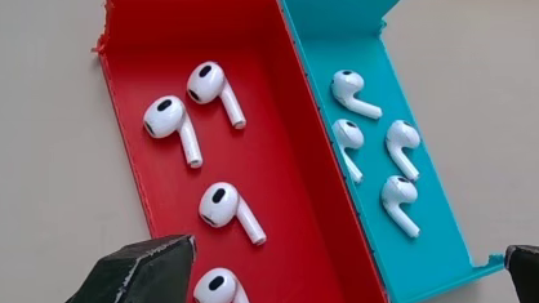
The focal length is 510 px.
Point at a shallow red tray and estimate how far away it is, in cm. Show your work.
Position in the image: (312, 283)
Edges: (140, 195), (328, 138)
Apparent size = sqrt((328 - 140)**2 + (195 - 138)**2) = 196 px
Physical size ~ 7.9 cm
Depth = focal length * physical size / apparent size = 510 * 7.9 / 196 = 20.6 cm
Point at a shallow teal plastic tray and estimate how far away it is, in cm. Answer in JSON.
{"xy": [334, 27], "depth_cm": 26.1}
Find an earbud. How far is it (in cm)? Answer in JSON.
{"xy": [217, 289], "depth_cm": 19.2}
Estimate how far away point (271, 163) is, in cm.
22.8
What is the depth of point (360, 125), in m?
0.26
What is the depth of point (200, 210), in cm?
20.5
